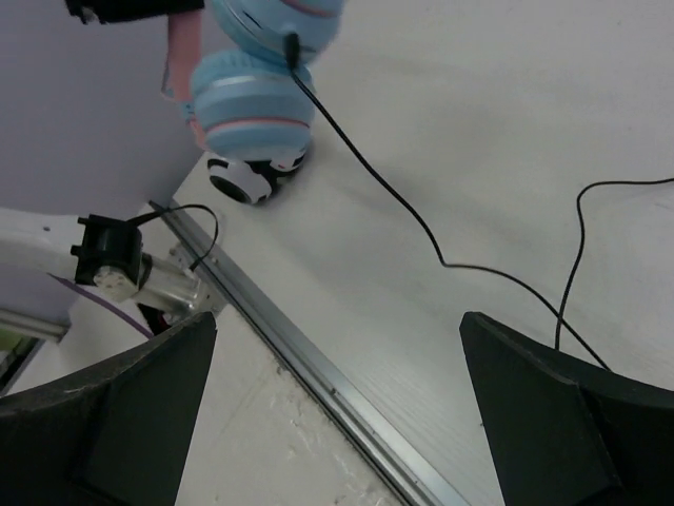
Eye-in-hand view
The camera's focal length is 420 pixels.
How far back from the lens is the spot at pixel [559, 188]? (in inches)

14.4in

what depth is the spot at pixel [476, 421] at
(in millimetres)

327mm

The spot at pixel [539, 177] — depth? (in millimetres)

381mm

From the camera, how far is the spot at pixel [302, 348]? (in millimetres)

457mm

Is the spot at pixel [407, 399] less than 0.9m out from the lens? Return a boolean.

true

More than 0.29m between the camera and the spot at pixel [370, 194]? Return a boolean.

true

